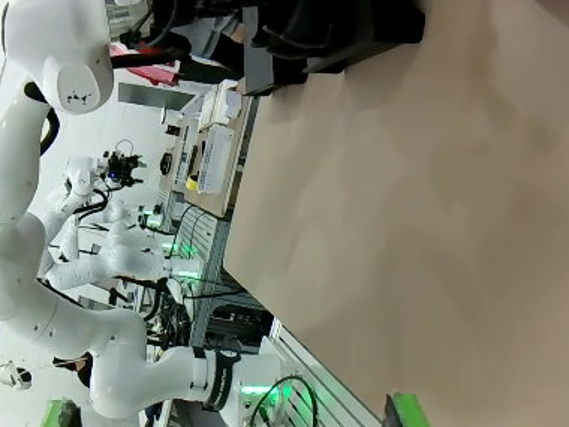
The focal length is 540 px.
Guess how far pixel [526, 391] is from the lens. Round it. 35 centimeters.
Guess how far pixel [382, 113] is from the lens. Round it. 67 centimeters.
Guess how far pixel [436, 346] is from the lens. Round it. 46 centimeters.
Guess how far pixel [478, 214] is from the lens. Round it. 45 centimeters.
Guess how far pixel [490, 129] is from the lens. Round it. 46 centimeters.
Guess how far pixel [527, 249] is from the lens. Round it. 38 centimeters.
